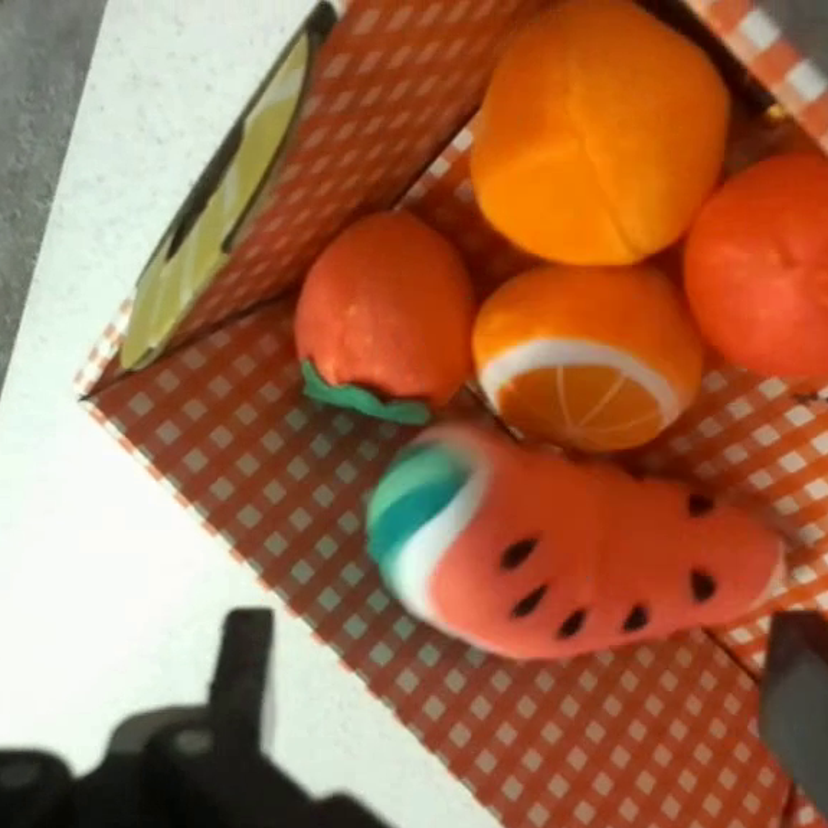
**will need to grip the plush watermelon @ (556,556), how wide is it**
5.5 centimetres.

